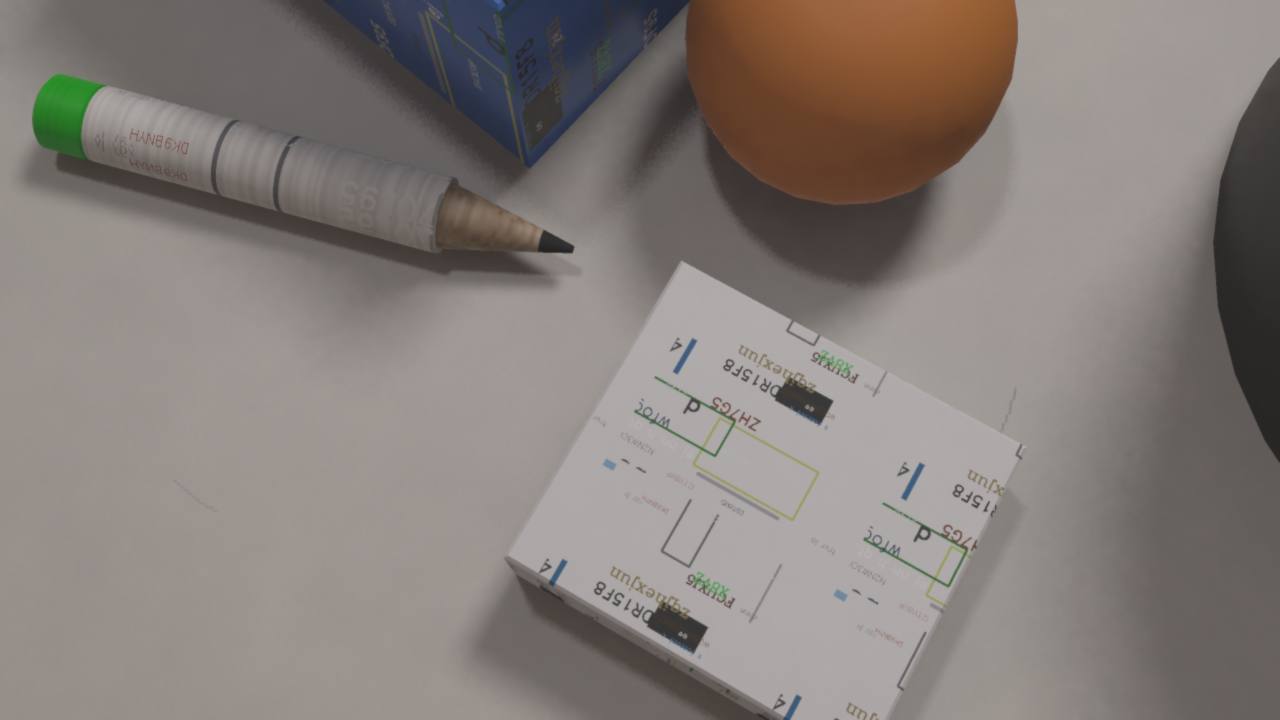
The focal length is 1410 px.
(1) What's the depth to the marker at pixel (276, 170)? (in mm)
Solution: 333 millimetres from the camera.
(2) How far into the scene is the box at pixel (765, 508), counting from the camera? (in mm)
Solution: About 300 millimetres from the camera.
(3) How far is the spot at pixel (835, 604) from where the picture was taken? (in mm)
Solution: It's roughly 295 millimetres from the lens.
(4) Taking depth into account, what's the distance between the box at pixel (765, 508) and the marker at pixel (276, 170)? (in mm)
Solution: I'd say 140 millimetres.
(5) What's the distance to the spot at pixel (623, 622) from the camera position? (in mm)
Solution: The spot at pixel (623, 622) sits about 294 millimetres away.
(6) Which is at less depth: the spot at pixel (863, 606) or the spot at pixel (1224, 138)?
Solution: The spot at pixel (863, 606) is closer to the camera.
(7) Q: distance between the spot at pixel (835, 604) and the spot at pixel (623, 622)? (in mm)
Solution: approx 44 millimetres
